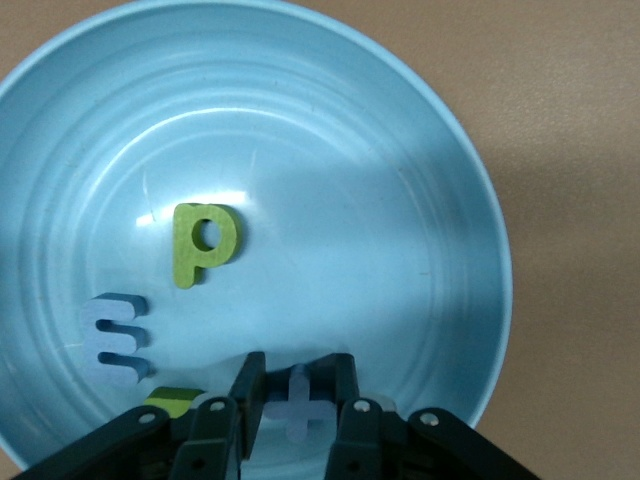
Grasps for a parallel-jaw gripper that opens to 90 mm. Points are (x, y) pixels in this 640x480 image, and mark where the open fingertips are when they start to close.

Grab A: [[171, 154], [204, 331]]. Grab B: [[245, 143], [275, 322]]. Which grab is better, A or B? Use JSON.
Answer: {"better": "A", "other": "slips"}

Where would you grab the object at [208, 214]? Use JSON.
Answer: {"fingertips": [[149, 244], [270, 247]]}

